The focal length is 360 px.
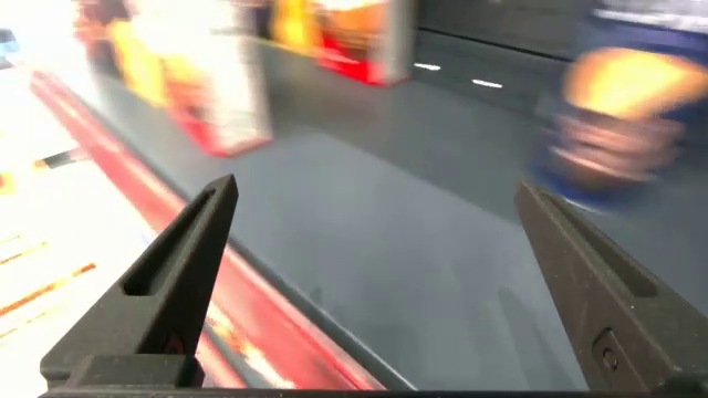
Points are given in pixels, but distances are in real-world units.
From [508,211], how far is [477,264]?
60 millimetres

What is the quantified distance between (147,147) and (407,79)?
11.66 inches

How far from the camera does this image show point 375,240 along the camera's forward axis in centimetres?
25.1

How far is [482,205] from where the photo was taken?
0.276 meters

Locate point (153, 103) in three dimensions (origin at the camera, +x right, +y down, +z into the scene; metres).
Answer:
(-0.218, -0.103, 0.397)

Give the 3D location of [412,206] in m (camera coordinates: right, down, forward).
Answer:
(0.046, 0.007, 0.275)

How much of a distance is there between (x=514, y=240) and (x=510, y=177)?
0.067 m

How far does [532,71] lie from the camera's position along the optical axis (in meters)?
0.371

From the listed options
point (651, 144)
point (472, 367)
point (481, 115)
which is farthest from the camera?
point (481, 115)

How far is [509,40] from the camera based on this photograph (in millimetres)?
371

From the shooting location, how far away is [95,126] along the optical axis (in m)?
0.392

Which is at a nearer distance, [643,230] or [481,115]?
[643,230]

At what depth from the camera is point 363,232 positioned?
25.6 centimetres

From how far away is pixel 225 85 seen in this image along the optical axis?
0.289m

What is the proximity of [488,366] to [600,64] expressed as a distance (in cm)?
20.6

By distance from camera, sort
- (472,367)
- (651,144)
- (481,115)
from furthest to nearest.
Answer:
(481,115)
(651,144)
(472,367)

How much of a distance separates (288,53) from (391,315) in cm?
43.6

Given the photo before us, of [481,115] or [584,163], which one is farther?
[481,115]

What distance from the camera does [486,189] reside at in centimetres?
28.8

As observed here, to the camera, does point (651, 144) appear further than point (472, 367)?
Yes

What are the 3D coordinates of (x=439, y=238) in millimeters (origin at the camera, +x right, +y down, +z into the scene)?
(61, 29, 253)

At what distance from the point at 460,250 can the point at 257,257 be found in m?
0.136

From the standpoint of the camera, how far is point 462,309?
214mm
